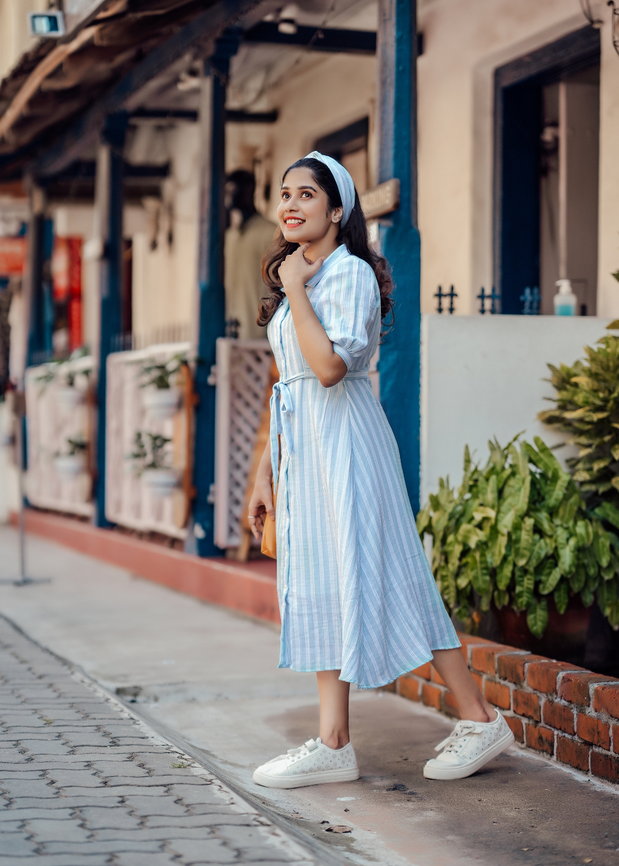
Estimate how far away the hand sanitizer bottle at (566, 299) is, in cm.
556.6
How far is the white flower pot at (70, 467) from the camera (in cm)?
994.5
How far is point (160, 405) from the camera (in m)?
7.551
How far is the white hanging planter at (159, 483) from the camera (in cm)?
753.9
